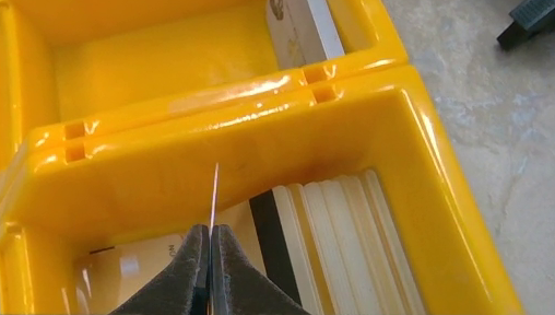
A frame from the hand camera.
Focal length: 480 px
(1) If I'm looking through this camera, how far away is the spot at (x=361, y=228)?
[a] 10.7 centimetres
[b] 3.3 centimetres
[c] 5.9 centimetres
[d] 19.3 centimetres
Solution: d
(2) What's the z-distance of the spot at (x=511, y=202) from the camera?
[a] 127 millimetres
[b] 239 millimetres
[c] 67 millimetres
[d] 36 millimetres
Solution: b
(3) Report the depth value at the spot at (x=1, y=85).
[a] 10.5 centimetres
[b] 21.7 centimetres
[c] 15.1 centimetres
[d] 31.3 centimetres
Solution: b
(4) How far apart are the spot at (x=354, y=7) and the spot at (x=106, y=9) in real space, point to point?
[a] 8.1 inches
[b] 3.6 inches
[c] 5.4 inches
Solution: c
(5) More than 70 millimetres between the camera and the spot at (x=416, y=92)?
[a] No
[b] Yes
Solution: b
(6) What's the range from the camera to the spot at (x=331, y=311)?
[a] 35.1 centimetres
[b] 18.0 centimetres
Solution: b
